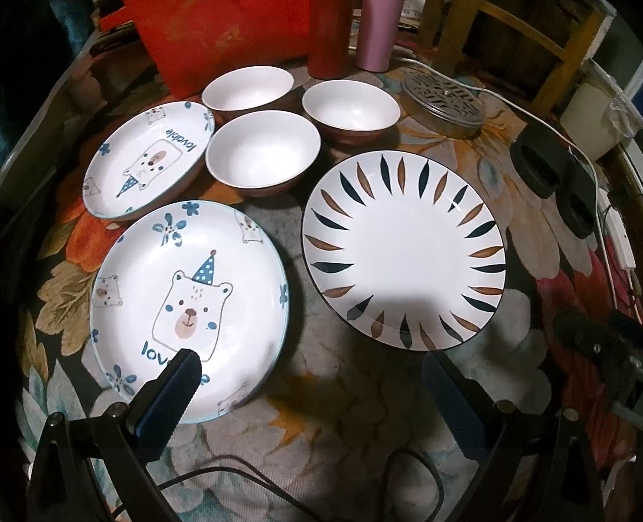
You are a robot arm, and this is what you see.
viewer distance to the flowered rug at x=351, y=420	191mm.
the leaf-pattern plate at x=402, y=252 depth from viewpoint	247mm.
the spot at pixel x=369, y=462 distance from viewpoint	176mm.
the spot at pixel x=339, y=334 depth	219mm.
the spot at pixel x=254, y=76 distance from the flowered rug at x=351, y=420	413mm.
